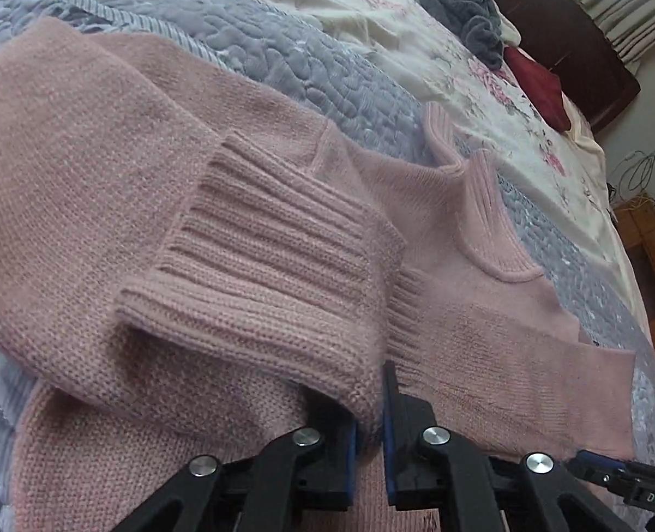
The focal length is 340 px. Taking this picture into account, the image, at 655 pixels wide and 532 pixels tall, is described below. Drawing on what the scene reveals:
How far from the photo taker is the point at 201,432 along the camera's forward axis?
0.088 m

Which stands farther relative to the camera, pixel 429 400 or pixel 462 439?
pixel 429 400

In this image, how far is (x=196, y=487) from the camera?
57mm

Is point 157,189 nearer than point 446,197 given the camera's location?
Yes

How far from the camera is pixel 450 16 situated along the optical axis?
672mm

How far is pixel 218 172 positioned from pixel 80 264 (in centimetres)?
5.6

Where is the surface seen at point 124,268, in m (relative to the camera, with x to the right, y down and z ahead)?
(-0.062, 0.000, 0.088)

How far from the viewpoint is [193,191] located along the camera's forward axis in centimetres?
10.7

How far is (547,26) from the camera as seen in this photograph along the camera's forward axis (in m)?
0.982

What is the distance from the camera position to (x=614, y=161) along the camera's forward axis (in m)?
1.444

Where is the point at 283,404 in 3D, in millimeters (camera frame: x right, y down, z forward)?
(-15, 44, 100)

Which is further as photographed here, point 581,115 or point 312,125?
point 581,115

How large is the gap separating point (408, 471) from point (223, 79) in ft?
0.660

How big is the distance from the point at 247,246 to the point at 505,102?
0.754 metres

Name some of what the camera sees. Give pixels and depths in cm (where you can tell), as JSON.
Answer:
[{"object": "cream floral sheet", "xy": [424, 40], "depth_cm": 48.1}, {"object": "dark headboard", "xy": [576, 24]}]

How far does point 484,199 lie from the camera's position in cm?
30.4

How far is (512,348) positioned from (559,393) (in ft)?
0.269

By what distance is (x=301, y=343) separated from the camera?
0.088 meters
